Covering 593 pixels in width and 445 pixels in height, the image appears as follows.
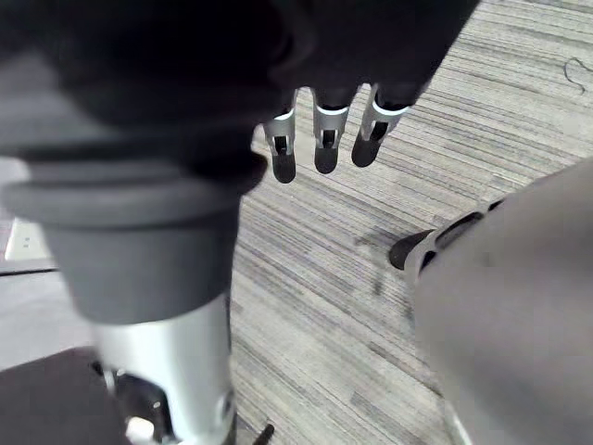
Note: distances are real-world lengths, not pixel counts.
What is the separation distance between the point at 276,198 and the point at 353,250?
23.7 centimetres

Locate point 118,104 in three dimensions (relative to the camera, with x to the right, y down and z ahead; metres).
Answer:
(-0.027, -0.020, 0.044)

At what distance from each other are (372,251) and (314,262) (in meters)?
0.136

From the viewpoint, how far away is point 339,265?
64.2cm

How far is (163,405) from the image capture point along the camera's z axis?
2.41 inches

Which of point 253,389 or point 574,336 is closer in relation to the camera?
point 574,336

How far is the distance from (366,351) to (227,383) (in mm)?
602

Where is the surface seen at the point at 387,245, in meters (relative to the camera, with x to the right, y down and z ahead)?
(0.211, 0.029, 0.601)

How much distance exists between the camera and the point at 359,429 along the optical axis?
1.979 ft

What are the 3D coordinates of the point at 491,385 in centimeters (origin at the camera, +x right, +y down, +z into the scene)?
(11.9, 9.1, 16.4)

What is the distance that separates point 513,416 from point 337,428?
1.892 ft

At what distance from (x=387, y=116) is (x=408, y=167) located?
515 millimetres

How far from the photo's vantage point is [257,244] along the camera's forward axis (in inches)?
29.18

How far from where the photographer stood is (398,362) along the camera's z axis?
22.79 inches

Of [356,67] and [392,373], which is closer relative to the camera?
[356,67]

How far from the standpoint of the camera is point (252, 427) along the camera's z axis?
2.344ft

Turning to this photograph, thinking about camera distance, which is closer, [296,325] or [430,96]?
[430,96]

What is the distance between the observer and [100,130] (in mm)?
46

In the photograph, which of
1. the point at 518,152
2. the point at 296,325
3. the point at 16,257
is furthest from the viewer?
the point at 296,325

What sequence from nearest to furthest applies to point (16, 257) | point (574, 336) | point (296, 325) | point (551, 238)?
point (574, 336)
point (551, 238)
point (16, 257)
point (296, 325)

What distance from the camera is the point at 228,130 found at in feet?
0.169

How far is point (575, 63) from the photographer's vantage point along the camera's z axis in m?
0.486

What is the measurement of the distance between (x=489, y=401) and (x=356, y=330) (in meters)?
0.467
